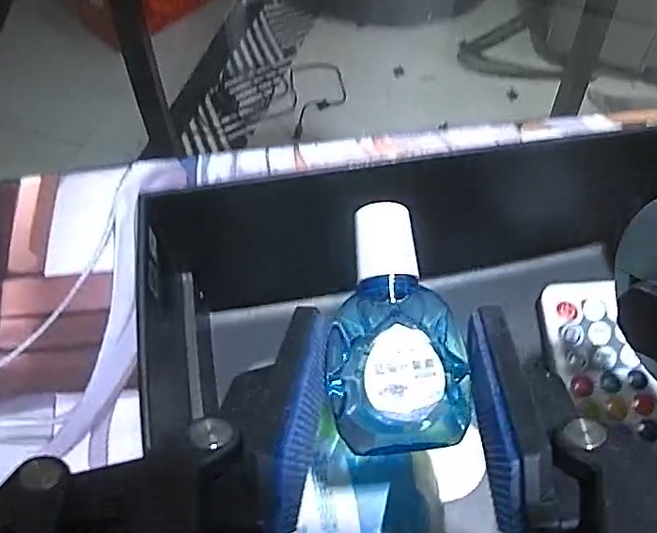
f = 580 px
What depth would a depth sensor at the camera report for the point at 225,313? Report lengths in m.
0.211
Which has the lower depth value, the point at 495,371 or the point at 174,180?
point at 495,371
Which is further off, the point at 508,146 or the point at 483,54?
point at 483,54
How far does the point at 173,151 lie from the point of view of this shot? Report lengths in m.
0.264
